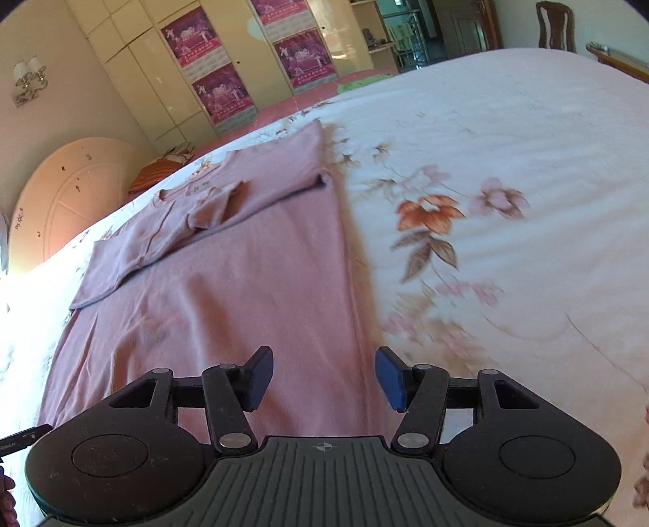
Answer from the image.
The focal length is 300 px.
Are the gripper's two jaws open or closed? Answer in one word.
Open
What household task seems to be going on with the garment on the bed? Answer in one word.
Folding
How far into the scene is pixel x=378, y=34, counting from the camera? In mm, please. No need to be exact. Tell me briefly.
Roughly 2164 mm from the viewpoint.
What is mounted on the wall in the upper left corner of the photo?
It is a wall light fixture.
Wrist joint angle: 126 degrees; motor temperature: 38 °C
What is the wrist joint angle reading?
126 degrees
